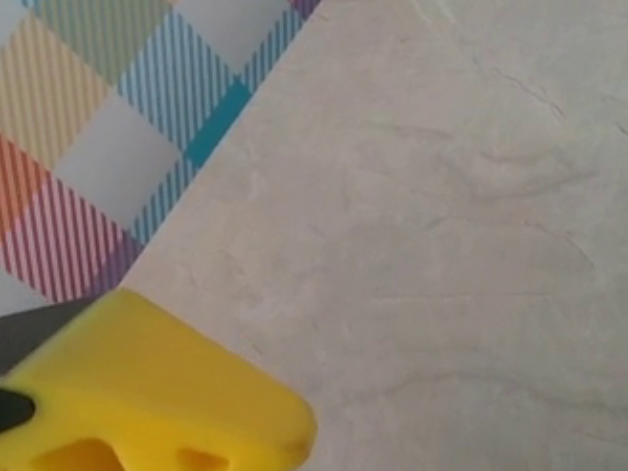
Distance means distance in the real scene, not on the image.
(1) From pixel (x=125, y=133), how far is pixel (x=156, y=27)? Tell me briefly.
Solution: 3.6 inches
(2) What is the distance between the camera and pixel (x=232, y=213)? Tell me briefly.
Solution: Approximately 21.9 inches.
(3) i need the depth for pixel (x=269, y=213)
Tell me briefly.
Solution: Its depth is about 20.8 inches.
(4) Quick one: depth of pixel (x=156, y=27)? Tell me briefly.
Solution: Pixel (x=156, y=27) sits about 25.6 inches away.
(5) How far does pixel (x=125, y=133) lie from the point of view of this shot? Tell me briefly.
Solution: Approximately 25.5 inches.
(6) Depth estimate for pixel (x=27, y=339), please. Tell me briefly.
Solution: 3.9 inches, roughly.
